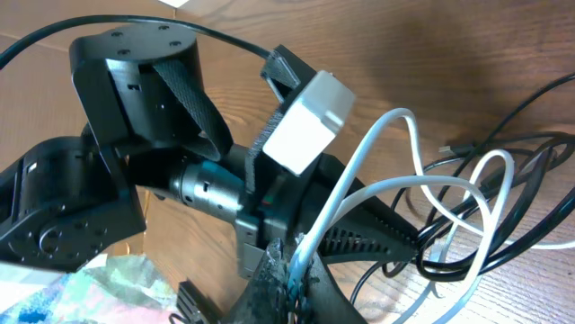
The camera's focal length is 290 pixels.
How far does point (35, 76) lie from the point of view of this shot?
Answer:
0.746 m
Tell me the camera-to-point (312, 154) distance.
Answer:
0.149 m
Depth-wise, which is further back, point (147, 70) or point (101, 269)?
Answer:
point (101, 269)
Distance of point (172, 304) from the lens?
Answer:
1.094 m
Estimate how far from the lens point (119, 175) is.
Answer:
0.179 m
